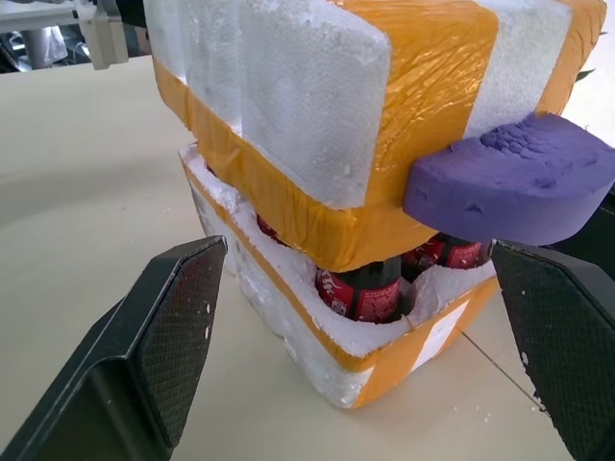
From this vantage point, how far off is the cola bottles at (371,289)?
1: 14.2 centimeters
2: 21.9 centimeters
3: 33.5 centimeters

2

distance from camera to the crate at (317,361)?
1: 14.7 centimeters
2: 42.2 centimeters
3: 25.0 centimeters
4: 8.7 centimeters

3

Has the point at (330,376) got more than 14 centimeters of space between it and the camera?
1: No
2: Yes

2

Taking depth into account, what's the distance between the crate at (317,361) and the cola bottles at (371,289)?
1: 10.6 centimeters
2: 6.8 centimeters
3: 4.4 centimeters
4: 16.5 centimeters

2

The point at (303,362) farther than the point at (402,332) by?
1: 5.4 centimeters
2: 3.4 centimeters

1

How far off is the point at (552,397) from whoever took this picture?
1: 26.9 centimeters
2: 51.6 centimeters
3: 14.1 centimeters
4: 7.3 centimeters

4

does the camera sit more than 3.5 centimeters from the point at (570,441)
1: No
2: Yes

2

